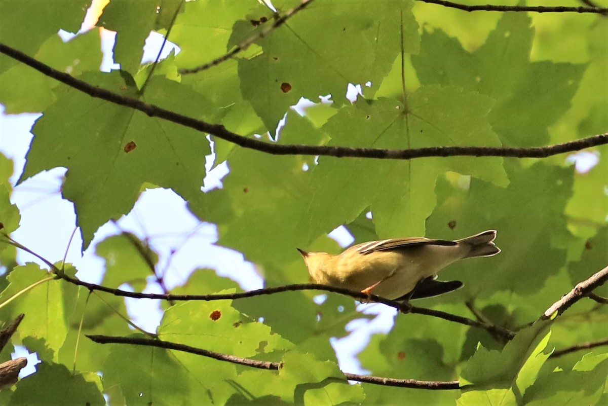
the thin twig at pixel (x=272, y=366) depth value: 416 millimeters
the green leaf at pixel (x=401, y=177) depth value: 436 millimeters
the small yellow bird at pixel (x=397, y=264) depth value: 549 millimeters
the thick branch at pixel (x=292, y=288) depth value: 396 millimeters
